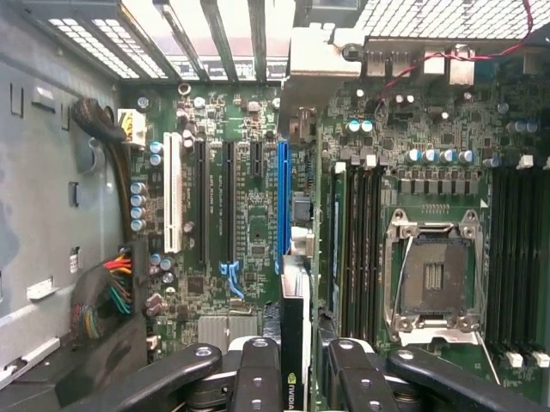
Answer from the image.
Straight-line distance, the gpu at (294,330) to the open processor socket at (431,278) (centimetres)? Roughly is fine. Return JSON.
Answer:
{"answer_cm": 18}
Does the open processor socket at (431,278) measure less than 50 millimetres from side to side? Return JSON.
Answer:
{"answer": false}
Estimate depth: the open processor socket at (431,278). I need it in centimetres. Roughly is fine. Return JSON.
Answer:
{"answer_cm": 26}
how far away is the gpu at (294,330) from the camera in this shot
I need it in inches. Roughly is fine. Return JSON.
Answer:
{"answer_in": 5}
